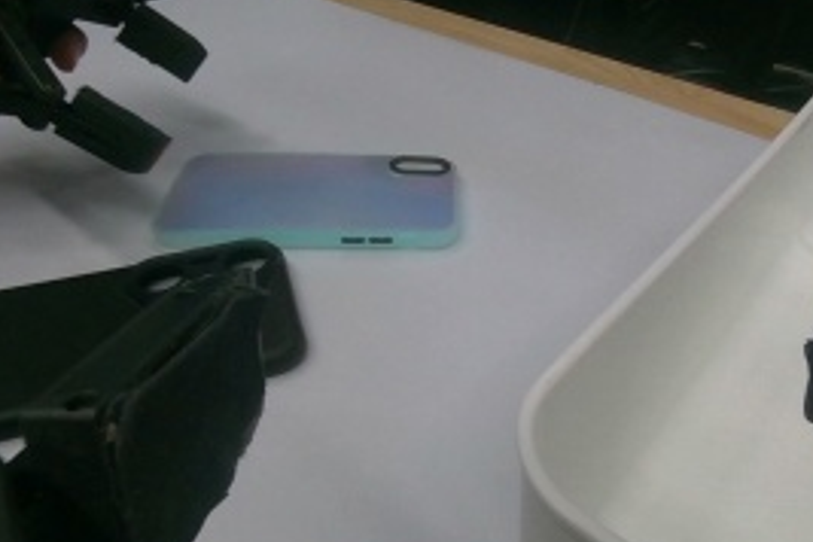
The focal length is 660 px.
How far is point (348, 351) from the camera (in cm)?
26.2
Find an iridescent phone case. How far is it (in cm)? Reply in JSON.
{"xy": [309, 199], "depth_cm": 34.4}
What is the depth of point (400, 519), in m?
0.206
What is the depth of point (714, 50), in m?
1.946
